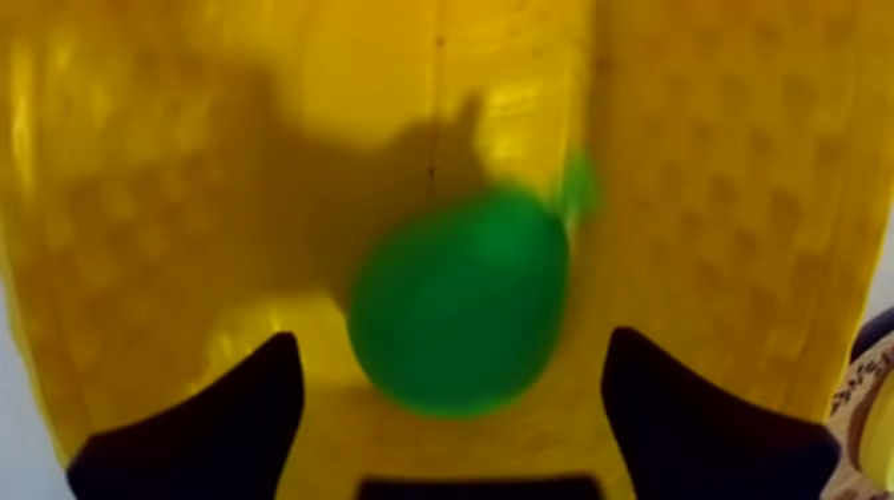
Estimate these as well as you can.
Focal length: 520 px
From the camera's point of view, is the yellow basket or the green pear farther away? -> Of the green pear and the yellow basket, the one farther from the camera is the green pear.
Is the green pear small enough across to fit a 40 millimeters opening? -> Nope.
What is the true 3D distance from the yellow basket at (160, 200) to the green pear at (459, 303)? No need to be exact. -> The distance from the yellow basket to the green pear is 107 millimeters.
